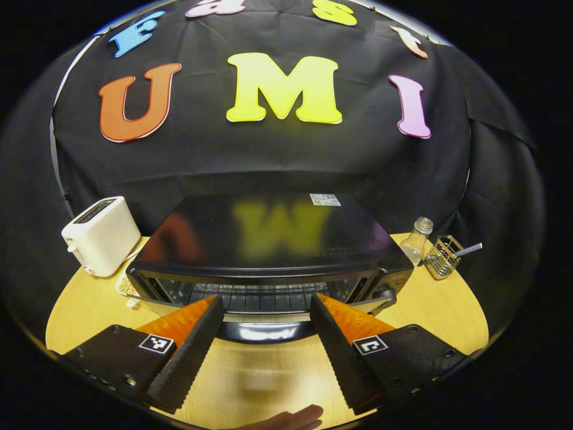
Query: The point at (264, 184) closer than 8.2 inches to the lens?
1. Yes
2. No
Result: 2
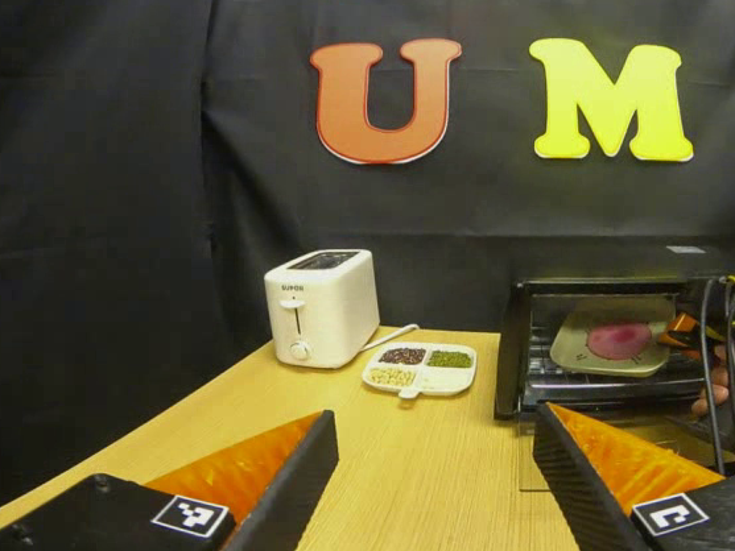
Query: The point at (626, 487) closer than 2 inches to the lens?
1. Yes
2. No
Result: 2
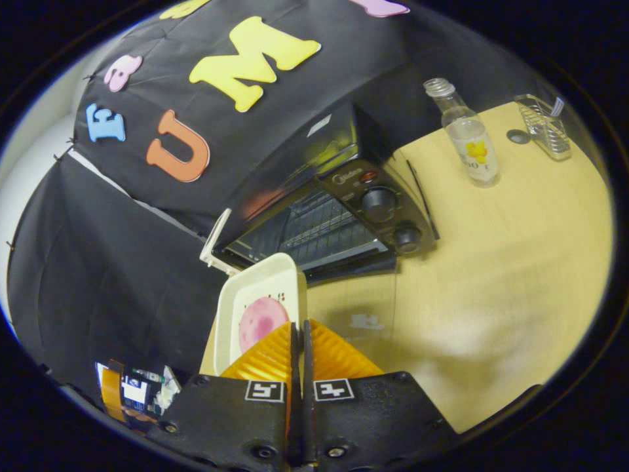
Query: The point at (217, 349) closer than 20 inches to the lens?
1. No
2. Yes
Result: 2
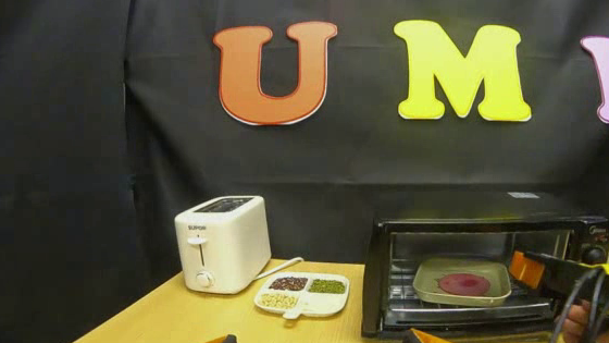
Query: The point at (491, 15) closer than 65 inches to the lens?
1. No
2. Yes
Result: 2
